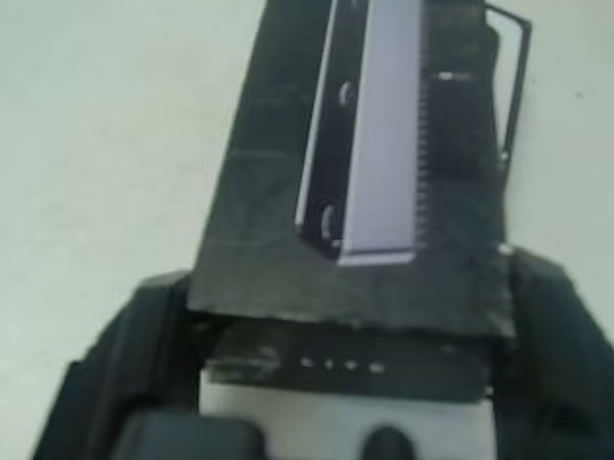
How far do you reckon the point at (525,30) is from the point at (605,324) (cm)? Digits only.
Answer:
11.4
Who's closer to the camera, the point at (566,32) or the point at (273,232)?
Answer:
point at (273,232)
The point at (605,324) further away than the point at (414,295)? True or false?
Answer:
true
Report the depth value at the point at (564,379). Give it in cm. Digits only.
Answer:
7.3
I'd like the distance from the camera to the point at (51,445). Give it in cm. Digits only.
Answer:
6.9
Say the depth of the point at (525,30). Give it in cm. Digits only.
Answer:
22.0
